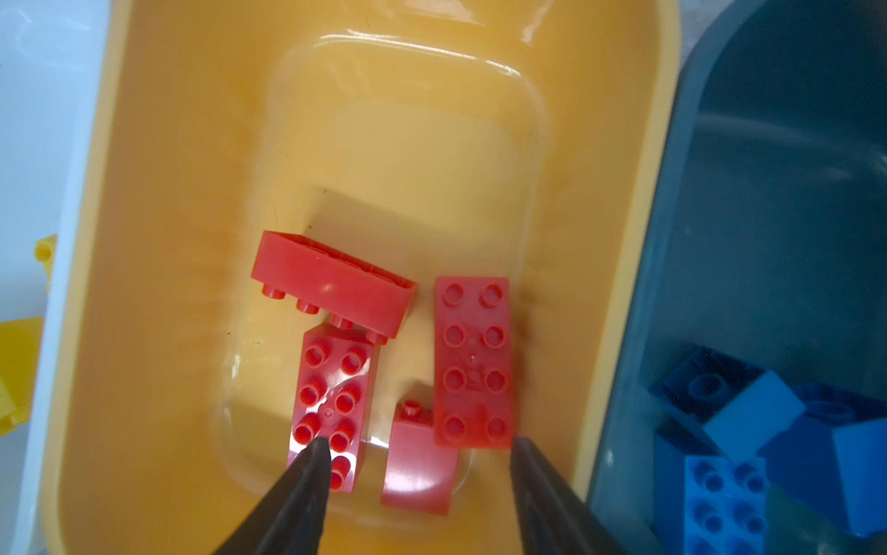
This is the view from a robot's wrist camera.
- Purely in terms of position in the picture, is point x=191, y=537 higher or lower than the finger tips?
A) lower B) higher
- A
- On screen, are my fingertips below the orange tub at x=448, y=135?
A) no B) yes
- B
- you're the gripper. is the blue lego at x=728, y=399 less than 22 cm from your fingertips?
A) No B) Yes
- B
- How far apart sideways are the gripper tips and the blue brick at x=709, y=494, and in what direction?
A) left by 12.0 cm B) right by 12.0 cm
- B
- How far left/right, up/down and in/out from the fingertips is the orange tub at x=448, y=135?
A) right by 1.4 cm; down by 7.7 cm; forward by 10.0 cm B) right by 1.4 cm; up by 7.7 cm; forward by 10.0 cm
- B
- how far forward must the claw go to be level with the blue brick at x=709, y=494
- 1.4 cm
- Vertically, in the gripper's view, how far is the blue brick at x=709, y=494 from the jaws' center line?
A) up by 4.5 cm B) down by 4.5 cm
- B
